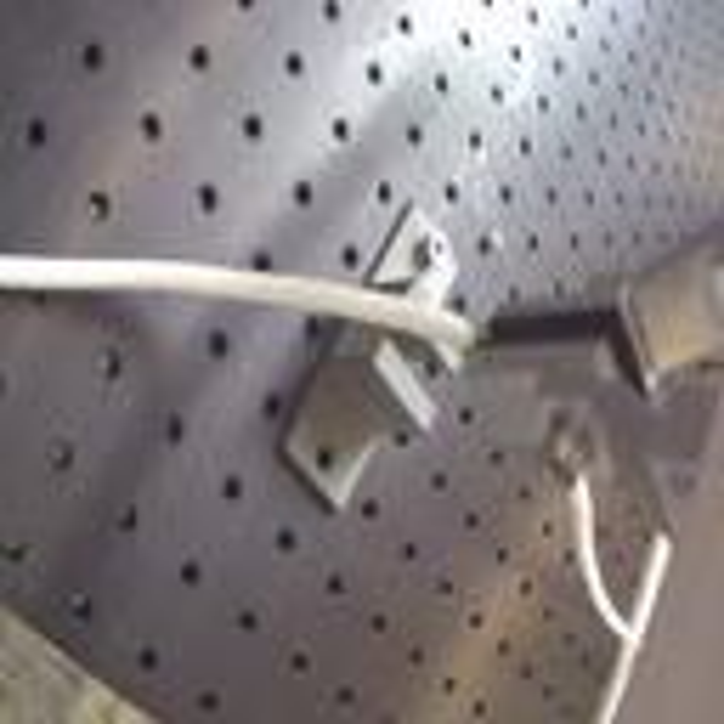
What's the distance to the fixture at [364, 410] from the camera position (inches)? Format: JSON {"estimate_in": 8.4}
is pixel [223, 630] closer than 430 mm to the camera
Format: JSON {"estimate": true}
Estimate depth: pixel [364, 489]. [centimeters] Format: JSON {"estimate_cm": 22.0}
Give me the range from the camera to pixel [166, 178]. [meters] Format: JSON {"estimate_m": 0.174}
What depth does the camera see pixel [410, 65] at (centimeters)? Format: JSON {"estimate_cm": 23.0}
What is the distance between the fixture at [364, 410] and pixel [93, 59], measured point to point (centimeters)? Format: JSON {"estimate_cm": 13.0}
